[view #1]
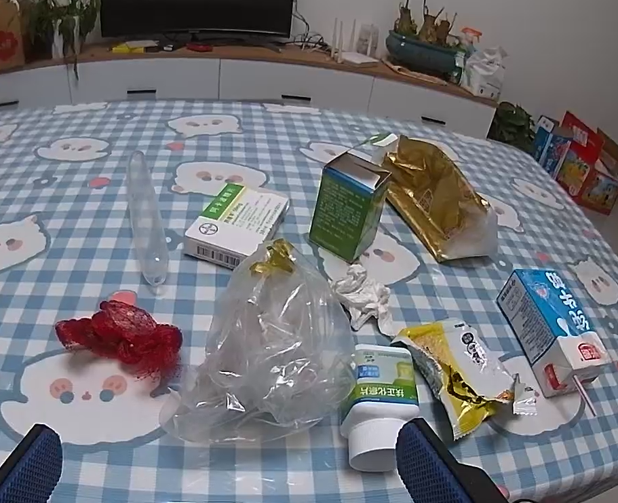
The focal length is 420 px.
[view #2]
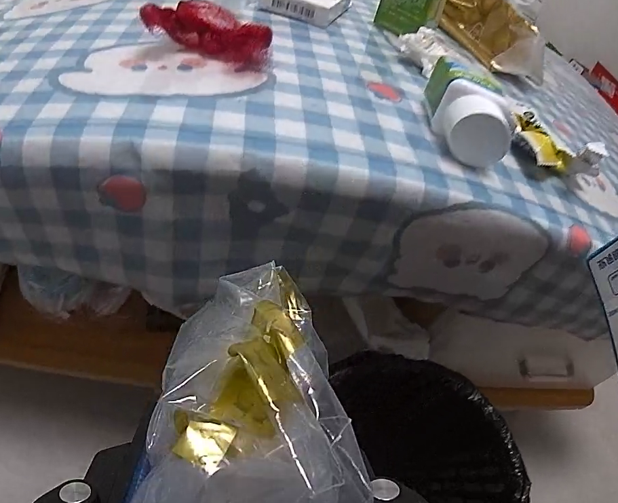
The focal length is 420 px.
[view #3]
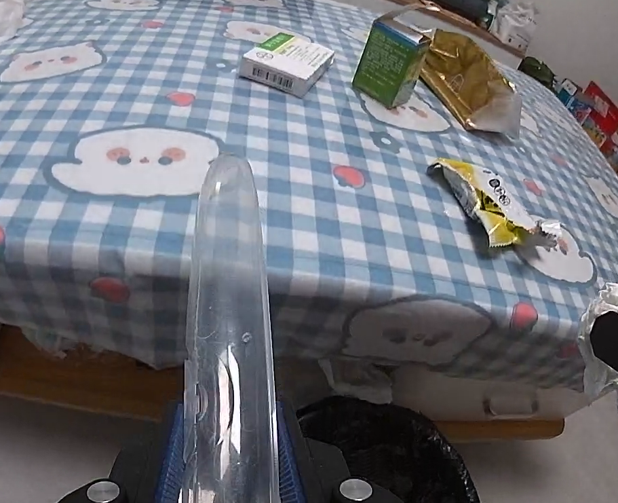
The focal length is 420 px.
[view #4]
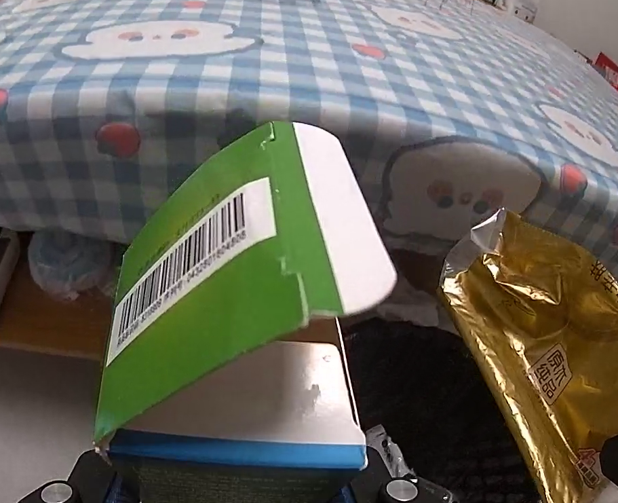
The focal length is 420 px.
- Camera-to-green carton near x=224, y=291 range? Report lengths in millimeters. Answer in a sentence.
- The camera is separated from the green carton near x=224, y=291 by 54mm.
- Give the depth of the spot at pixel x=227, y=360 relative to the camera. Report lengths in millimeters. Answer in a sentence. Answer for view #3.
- The camera is separated from the spot at pixel x=227, y=360 by 124mm.
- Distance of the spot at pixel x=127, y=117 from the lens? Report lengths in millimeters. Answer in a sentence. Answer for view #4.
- The camera depth at the spot at pixel x=127, y=117 is 182mm.
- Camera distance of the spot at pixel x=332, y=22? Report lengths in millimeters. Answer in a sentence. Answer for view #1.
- The spot at pixel x=332, y=22 has a depth from the camera of 1535mm.
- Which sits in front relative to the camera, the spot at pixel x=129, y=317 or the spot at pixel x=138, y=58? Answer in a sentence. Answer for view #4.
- Comparing how far the spot at pixel x=129, y=317 and the spot at pixel x=138, y=58 are from the camera, the nearer is the spot at pixel x=129, y=317.
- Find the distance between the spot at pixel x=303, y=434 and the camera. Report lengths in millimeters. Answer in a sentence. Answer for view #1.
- The depth of the spot at pixel x=303, y=434 is 233mm.
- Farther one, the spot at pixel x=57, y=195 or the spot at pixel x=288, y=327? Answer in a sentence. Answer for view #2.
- Of the spot at pixel x=57, y=195 and the spot at pixel x=288, y=327, the more distant from the viewpoint is the spot at pixel x=57, y=195.
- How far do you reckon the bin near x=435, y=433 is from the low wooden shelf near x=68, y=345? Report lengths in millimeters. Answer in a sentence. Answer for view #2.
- The actual distance between the bin near x=435, y=433 and the low wooden shelf near x=68, y=345 is close to 411mm.
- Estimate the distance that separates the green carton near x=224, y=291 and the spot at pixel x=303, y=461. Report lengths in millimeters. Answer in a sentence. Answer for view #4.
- A straight line from the green carton near x=224, y=291 to the spot at pixel x=303, y=461 would be 32mm long.
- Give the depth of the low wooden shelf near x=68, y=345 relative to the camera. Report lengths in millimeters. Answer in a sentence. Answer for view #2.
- The camera depth at the low wooden shelf near x=68, y=345 is 386mm.
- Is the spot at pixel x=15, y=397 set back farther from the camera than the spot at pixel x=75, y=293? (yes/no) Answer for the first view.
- no
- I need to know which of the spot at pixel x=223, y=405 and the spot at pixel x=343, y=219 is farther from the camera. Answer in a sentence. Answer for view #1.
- Looking at the spot at pixel x=223, y=405 and the spot at pixel x=343, y=219, the one further back is the spot at pixel x=343, y=219.
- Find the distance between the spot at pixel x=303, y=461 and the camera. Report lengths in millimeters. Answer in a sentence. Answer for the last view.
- Measured from the camera, the spot at pixel x=303, y=461 is 63mm away.
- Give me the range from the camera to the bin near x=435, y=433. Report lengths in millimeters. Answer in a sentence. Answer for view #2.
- The bin near x=435, y=433 is at a depth of 408mm.
